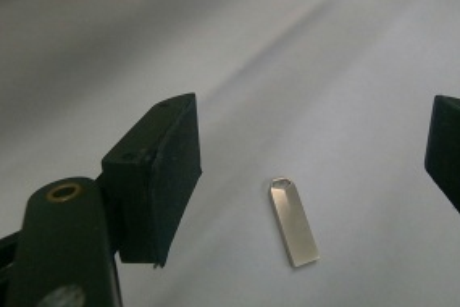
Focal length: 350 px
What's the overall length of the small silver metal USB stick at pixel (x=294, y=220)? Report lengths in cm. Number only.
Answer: 3.9
